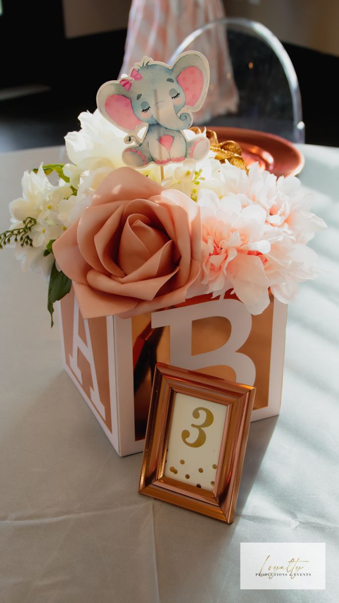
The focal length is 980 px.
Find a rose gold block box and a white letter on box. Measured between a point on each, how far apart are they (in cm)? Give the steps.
Rose gold block box: at (175, 343), depth: about 118.7 cm
White letter on box: at (87, 357), depth: about 125.9 cm
Offset in the image plane: about 11.4 cm
Depth offset = 125.9 - 118.7 = 7.2 cm
Distance = sqrt(offset in the image plane^2 + depth offset^2) = sqrt(11.4^2 + 7.2^2) = 13.5 cm
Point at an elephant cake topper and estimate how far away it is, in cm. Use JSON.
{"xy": [158, 108], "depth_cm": 114.7}
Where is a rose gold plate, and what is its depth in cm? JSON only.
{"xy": [265, 150], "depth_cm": 179.6}
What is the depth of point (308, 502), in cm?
115.8
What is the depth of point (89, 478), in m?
1.184
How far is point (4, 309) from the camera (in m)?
1.504
